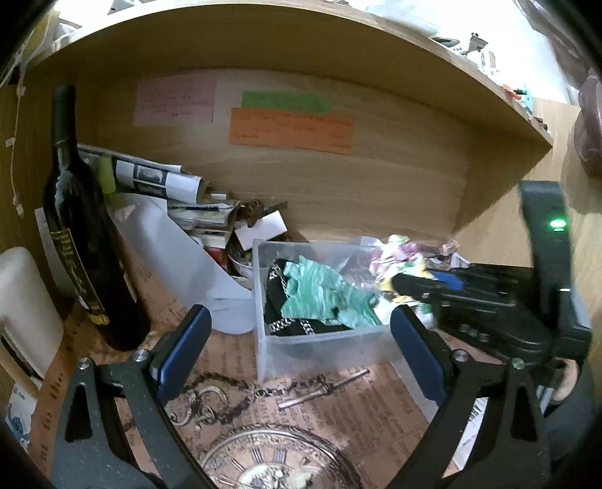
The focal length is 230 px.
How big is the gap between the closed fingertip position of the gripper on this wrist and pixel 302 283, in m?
0.091

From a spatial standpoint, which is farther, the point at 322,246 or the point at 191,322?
the point at 322,246

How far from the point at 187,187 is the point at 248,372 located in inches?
8.32

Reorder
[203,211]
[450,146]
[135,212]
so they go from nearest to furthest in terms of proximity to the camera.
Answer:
1. [135,212]
2. [203,211]
3. [450,146]

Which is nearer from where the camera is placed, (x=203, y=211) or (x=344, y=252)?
(x=203, y=211)

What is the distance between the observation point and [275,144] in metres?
0.349

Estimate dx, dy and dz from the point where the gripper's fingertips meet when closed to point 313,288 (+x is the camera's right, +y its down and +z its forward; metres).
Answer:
(0.012, 0.007, 0.082)

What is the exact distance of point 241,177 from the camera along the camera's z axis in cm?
36.4

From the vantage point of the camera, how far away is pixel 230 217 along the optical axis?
1.026 ft

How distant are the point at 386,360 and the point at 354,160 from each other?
1.058 ft

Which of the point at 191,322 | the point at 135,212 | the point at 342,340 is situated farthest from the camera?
the point at 135,212

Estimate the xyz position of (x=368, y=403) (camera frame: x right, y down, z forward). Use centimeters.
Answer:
(6.8, 16.1, 18.5)

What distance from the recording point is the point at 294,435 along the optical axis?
152 millimetres

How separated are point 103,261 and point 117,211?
0.186 ft

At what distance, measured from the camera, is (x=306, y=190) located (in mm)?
396

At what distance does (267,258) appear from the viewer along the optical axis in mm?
321

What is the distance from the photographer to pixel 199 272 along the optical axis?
27.1 centimetres

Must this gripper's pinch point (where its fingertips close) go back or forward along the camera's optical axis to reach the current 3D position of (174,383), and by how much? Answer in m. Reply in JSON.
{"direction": "back", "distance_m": 0.066}

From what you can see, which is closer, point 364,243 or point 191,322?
point 191,322

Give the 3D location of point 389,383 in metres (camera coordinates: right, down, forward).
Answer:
(0.097, 0.154, 0.206)

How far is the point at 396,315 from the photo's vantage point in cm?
10.3

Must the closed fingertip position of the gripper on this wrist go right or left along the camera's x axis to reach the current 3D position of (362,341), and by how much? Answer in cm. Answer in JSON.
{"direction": "right", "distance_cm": 5.6}

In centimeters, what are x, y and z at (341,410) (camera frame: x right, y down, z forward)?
(3.9, 16.1, 17.9)

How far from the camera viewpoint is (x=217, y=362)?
0.700 ft

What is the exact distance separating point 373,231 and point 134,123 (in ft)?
1.651

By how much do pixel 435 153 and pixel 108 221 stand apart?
21.56 inches

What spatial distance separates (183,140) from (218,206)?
0.149 m
